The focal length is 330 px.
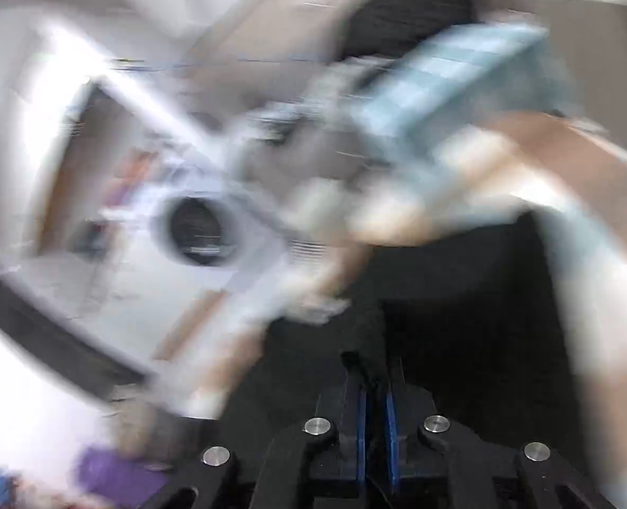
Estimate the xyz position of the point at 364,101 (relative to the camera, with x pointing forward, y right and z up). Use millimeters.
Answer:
(1345, 203, 694)

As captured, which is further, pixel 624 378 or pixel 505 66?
pixel 505 66

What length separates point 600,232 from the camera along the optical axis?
0.593 feet

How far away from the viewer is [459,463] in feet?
0.186

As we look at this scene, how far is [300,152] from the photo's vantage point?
182.1cm

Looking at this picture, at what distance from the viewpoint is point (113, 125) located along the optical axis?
87.65 inches

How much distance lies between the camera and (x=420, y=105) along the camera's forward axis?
0.904 meters

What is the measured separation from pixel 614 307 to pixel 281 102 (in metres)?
2.478

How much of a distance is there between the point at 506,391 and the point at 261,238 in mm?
2096

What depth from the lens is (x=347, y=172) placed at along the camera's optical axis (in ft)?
6.126

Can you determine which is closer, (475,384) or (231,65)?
(475,384)

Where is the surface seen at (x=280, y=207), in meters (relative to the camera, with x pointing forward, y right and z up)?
(1.995, -0.208, 0.292)

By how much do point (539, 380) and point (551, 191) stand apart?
18.2cm

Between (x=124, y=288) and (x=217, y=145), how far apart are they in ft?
4.903

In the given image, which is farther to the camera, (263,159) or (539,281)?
(263,159)

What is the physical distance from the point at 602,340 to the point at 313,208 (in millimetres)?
1527

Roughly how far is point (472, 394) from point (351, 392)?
14.8cm

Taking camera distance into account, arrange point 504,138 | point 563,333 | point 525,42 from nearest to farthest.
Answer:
1. point 563,333
2. point 504,138
3. point 525,42

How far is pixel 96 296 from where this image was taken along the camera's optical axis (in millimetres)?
2491

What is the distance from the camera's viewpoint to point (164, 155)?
2.009 meters

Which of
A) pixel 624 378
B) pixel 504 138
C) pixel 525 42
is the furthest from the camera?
pixel 525 42

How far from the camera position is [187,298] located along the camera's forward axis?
97.61 inches

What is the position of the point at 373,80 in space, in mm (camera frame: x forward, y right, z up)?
(1487, 270, 902)
